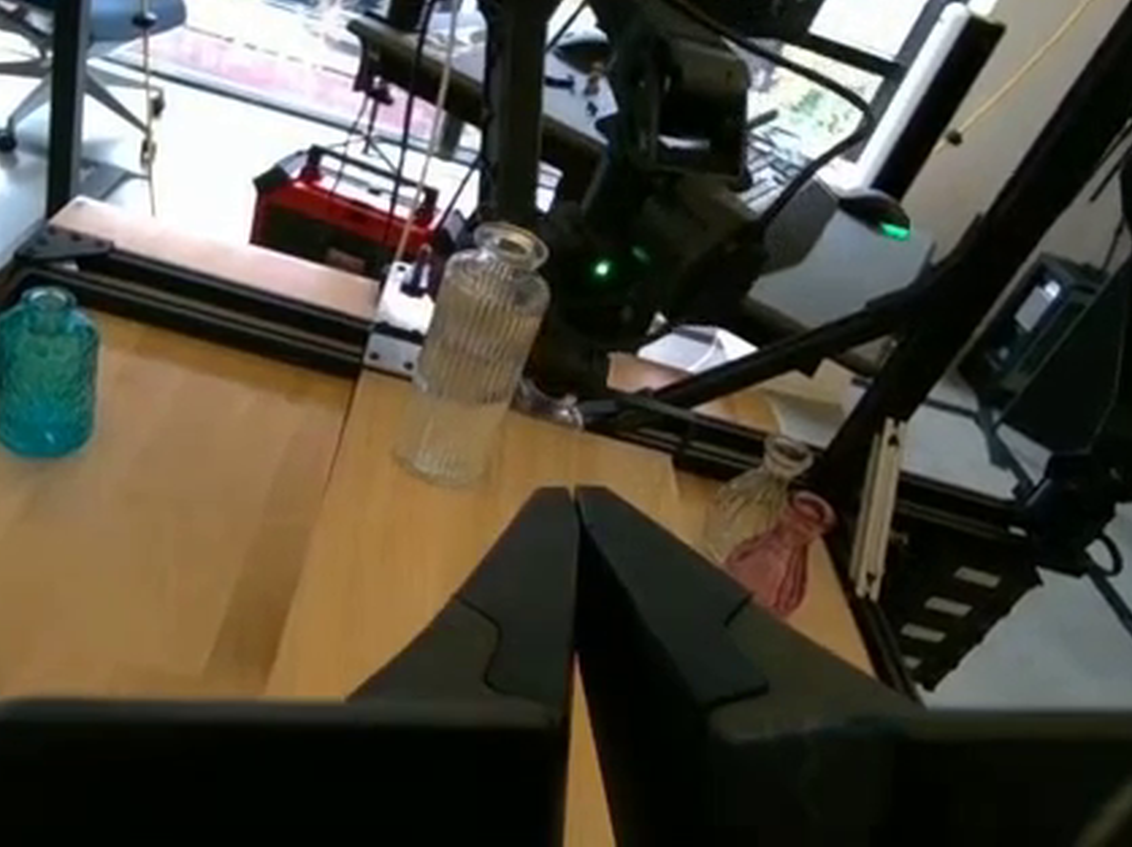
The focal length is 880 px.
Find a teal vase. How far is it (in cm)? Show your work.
Position in the image: (44, 374)
Edges: (44, 285), (44, 458)
Size in the image = 458 - 285 = 173 px
Actual size: about 11.6 cm
Depth = focal length * actual size / size in the image = 880 * 11.6 / 173 = 59.0 cm
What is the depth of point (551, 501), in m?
0.099
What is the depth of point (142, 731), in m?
0.035
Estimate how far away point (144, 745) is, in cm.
3.5
